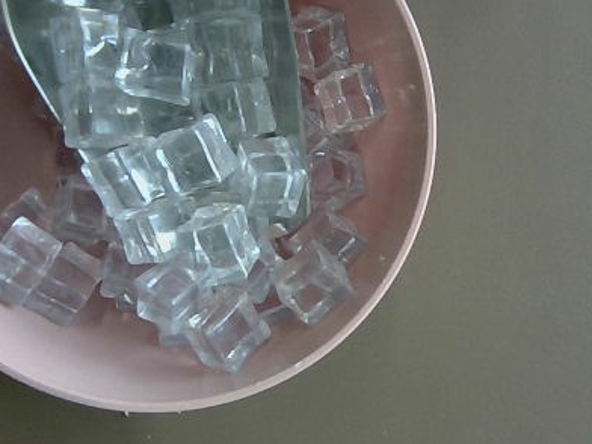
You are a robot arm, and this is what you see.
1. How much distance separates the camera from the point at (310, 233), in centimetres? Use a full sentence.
The point at (310, 233) is at a depth of 28 centimetres.
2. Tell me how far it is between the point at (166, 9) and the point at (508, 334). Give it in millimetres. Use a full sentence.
The straight-line distance between the point at (166, 9) and the point at (508, 334) is 229 millimetres.
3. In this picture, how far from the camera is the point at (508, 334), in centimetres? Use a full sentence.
The point at (508, 334) has a depth from the camera of 36 centimetres.
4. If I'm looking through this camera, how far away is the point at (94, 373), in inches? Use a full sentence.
From the viewpoint of this photo, the point at (94, 373) is 11 inches away.
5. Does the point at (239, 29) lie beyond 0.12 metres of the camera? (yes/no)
Yes
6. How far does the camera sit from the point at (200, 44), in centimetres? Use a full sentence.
The point at (200, 44) is at a depth of 26 centimetres.
